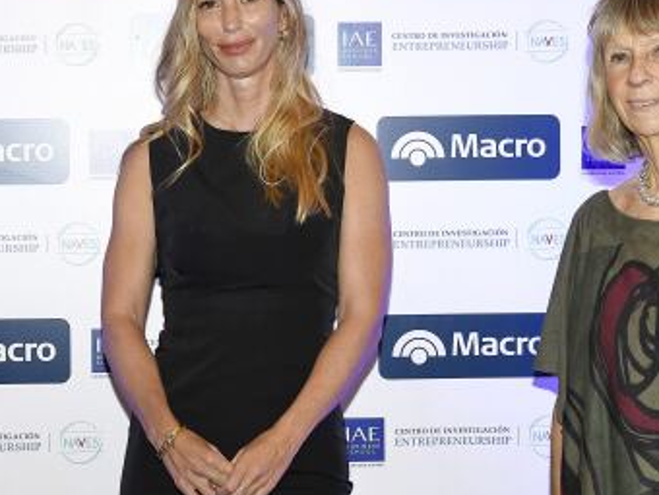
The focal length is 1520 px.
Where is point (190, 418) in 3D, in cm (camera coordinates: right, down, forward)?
(-27, 33, 296)

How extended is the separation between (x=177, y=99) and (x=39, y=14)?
2.86ft

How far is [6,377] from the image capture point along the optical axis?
12.5ft

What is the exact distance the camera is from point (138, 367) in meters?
2.99

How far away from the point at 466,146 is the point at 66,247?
106 centimetres

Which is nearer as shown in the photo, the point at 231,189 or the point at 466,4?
the point at 231,189

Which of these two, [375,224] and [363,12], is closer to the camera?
[375,224]

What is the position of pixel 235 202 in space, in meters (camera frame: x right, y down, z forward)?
(-0.19, -0.09, 3.00)

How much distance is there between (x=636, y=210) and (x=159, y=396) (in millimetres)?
989

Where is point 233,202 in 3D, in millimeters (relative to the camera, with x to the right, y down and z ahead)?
(-190, -88, 2999)

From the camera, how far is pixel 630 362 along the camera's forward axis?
2.48 metres

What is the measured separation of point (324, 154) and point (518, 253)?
3.53ft

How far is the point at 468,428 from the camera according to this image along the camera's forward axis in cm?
395

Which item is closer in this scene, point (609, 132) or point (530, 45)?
point (609, 132)

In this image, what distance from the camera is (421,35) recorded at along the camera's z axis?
12.9ft

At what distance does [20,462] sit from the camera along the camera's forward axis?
12.6 ft

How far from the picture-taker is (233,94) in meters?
3.11

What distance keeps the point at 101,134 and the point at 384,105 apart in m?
0.73

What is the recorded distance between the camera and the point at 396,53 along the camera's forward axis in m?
3.94

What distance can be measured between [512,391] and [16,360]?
128 cm

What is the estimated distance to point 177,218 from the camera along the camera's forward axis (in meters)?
3.02
